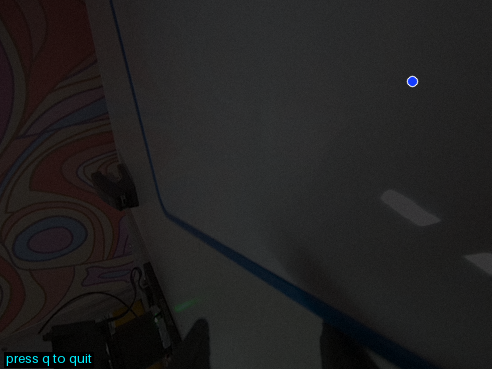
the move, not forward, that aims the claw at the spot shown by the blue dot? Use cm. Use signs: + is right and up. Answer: (2.5, 7.6)
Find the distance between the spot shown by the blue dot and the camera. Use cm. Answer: 5.4
